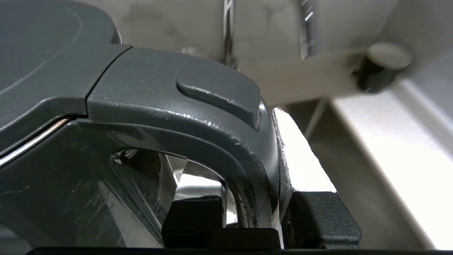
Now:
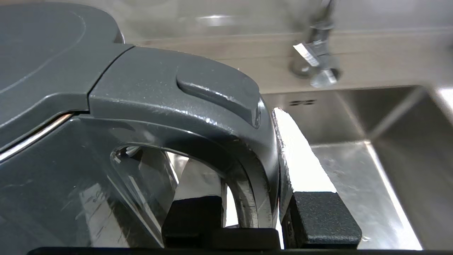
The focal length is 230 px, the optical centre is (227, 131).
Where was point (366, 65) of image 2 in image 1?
[279, 88]
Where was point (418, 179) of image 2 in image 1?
[336, 173]
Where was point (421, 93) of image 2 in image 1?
[323, 105]
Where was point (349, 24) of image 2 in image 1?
[259, 59]
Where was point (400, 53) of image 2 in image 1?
[305, 76]
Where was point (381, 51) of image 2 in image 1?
[290, 76]
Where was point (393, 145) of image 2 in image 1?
[317, 148]
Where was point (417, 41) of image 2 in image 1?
[316, 65]
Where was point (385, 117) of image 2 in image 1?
[306, 126]
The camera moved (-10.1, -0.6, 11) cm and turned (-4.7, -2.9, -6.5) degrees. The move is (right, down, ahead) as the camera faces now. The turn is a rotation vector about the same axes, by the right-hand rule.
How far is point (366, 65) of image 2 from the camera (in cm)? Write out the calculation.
In image 1: (279, 88)
Lens distortion: small
Corrected for the turn = (279, 88) rotated by (4.7, 2.9, 6.5) degrees = (298, 75)
Parallax in x = 298 - 366 = -68 px
Pixels from centre = 298 - 227 = 71 px
Depth = (focal length · move right - pixels from centre · move ahead) / parallax = (230 · (-10.1) - 71 · 11) / (-68) = (-2323 - 781) / (-68) = -3104 / (-68) = 45.6 cm
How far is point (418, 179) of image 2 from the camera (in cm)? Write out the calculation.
In image 1: (336, 173)
Lens distortion: small
Corrected for the turn = (336, 173) rotated by (4.7, 2.9, 6.5) degrees = (344, 167)
Parallax in x = 344 - 418 = -74 px
Pixels from centre = 344 - 227 = 117 px
Depth = (focal length · move right - pixels from centre · move ahead) / parallax = (230 · (-10.1) - 117 · 11) / (-74) = (-2323 - 1287) / (-74) = -3610 / (-74) = 48.8 cm
